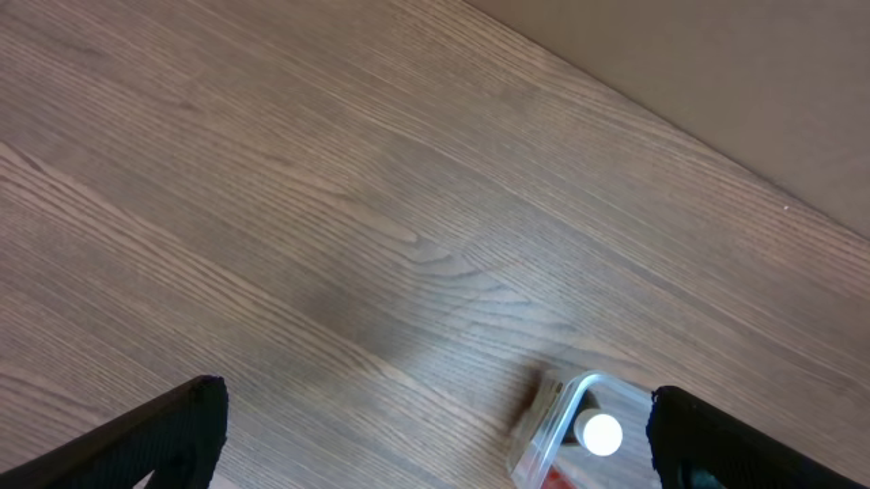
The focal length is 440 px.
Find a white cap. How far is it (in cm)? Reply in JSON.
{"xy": [596, 427], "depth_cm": 32.4}
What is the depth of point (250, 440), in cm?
40.0
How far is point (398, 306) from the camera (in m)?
0.432
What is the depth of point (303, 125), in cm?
44.6
